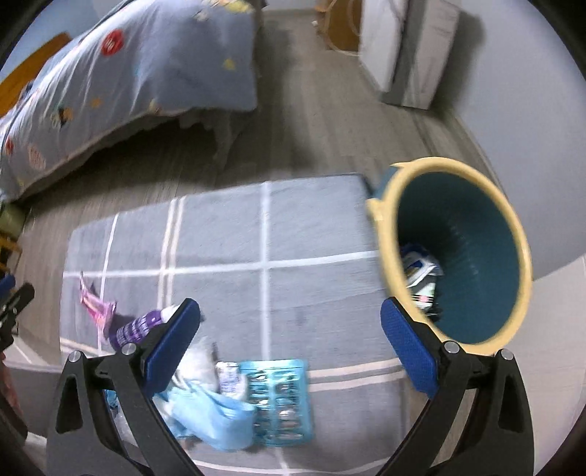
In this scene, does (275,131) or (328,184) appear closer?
(328,184)

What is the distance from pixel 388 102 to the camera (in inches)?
27.60

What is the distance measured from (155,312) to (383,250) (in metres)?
0.24

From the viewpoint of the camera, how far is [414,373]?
6.6cm

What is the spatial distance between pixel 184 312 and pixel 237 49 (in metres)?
0.49

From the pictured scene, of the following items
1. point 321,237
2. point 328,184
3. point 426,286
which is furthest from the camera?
point 426,286

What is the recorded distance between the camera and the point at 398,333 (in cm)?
8.6

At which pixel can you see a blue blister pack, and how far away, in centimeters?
(282, 401), 17.5 centimeters

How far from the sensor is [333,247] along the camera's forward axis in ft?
0.79

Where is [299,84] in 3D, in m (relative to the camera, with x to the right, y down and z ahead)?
(0.041, -0.644, 0.774)

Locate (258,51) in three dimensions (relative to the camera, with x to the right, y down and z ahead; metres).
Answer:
(-0.190, -1.136, 0.990)

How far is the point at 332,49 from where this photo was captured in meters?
0.97

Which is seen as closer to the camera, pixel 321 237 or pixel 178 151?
pixel 321 237

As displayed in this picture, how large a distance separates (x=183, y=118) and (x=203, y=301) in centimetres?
48.9

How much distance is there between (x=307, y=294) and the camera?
22.4 centimetres

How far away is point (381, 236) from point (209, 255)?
0.621ft

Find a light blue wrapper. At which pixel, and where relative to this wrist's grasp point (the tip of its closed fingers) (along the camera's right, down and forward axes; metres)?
(208, 410), offset (-0.072, 0.113, 0.016)

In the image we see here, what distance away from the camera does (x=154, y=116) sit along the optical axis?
18.38 inches

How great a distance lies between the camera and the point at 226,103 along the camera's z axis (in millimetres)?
432
